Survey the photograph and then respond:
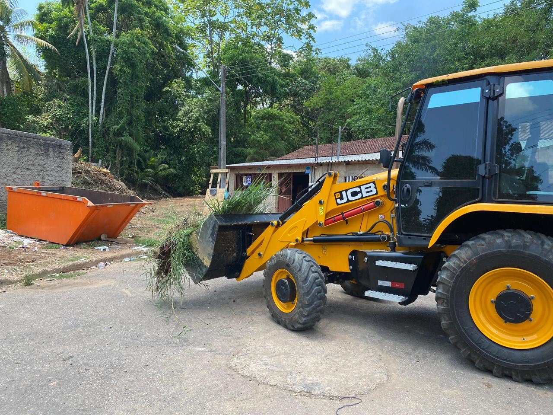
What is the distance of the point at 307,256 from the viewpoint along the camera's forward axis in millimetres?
4168

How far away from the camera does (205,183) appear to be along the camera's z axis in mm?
29359

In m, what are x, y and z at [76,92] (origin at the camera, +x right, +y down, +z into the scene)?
(-12.66, -7.27, 24.09)

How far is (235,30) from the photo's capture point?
98.5 ft

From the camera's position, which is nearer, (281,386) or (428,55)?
(281,386)

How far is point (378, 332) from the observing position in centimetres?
419

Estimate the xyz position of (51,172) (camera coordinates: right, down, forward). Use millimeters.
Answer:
(-6194, -970, 10477)

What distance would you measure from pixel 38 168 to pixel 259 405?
9964 millimetres

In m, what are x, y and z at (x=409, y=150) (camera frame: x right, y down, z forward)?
(1.28, -0.55, 3.67)

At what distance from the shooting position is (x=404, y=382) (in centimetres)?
306

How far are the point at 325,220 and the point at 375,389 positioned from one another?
1921 millimetres

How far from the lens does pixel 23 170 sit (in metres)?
9.78

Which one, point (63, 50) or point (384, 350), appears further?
point (63, 50)

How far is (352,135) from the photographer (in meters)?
27.1

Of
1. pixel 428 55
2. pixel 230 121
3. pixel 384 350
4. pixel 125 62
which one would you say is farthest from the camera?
pixel 230 121

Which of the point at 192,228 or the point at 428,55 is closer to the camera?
the point at 192,228

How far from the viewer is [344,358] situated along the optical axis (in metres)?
3.48

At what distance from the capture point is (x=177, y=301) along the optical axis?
527cm

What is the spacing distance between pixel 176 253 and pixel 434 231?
10.2 feet

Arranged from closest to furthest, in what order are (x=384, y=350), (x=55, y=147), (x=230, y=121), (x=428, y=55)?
(x=384, y=350), (x=55, y=147), (x=428, y=55), (x=230, y=121)

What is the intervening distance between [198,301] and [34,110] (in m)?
23.1

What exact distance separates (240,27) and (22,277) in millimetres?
28595

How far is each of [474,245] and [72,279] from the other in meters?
6.00
